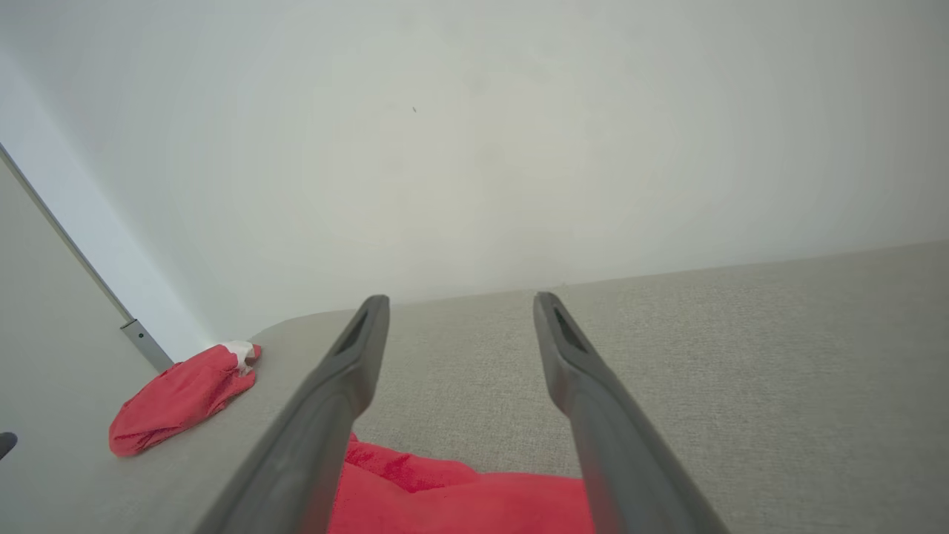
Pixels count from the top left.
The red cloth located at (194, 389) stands 23 mm high.
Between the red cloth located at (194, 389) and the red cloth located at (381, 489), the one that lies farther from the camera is the red cloth located at (194, 389).
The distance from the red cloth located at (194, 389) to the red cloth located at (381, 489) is 332 mm.
